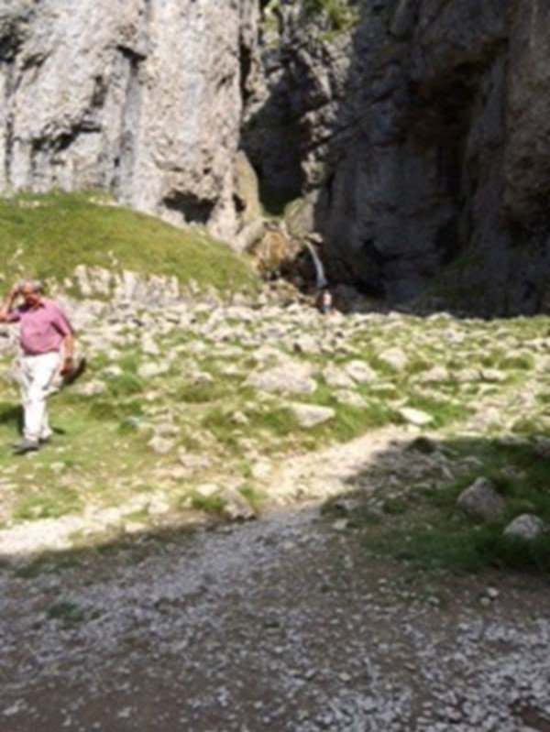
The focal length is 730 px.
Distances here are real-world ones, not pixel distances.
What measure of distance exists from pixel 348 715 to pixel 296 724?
38 cm

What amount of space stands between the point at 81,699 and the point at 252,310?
82.5 feet

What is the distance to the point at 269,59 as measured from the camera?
62.3m

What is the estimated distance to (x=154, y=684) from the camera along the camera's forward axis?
5523 mm

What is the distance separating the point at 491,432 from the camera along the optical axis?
40.7 ft

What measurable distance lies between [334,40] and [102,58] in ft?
66.6

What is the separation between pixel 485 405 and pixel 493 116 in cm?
2939

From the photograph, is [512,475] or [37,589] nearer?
[37,589]

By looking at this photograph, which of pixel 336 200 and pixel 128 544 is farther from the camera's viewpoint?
pixel 336 200

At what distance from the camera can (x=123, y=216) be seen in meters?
36.6

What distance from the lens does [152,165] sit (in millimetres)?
44062

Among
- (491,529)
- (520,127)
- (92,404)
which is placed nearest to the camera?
(491,529)

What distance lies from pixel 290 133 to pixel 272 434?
2092 inches

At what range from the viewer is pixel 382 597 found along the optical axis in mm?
6875

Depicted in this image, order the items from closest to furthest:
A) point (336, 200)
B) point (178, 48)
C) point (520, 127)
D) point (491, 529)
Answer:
1. point (491, 529)
2. point (520, 127)
3. point (178, 48)
4. point (336, 200)

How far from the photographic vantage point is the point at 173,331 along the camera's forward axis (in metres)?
20.8

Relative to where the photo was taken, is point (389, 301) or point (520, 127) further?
point (389, 301)

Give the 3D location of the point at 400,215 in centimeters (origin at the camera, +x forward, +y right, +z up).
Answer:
(4916, 847, 1017)

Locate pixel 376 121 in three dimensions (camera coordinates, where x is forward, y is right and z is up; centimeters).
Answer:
(4916, 685, 1656)

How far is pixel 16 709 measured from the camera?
5230 millimetres

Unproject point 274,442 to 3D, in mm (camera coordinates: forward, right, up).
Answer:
(11805, -7, -1236)

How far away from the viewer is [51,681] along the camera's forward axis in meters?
5.62

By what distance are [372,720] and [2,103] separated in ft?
127
